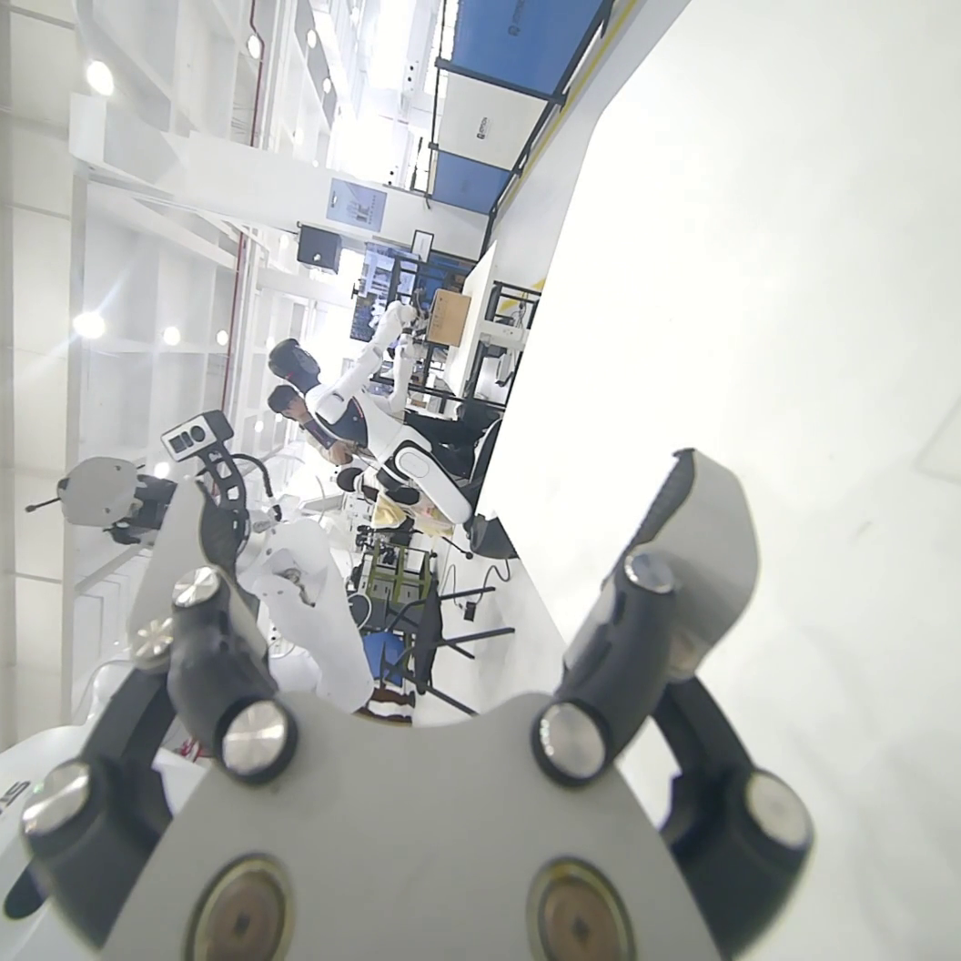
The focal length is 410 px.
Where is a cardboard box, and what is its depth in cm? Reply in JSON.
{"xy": [448, 311], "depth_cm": 182.5}
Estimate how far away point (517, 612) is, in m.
2.200
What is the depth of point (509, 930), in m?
0.043
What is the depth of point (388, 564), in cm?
436.6
